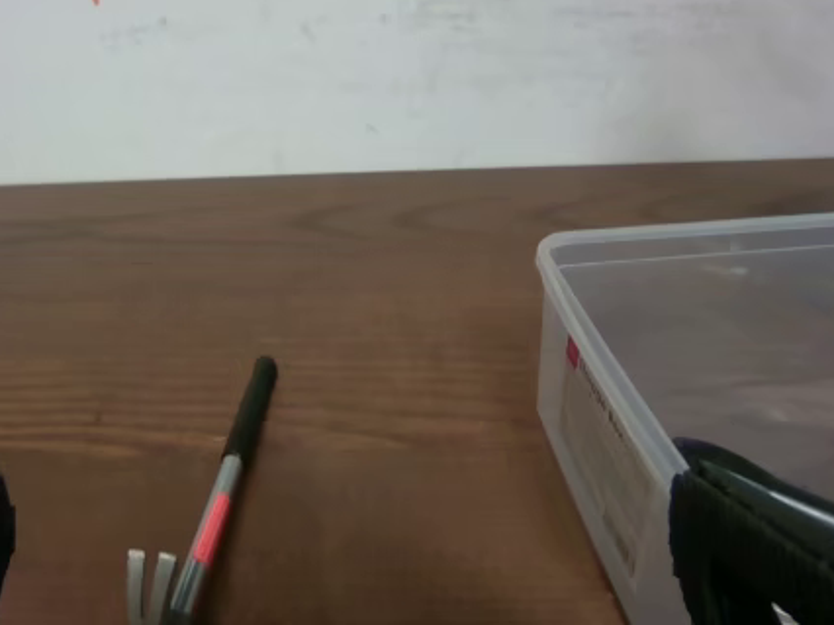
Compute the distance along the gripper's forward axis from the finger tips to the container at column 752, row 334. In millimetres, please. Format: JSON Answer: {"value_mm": 235}
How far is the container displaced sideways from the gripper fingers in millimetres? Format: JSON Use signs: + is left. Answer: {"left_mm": -223}
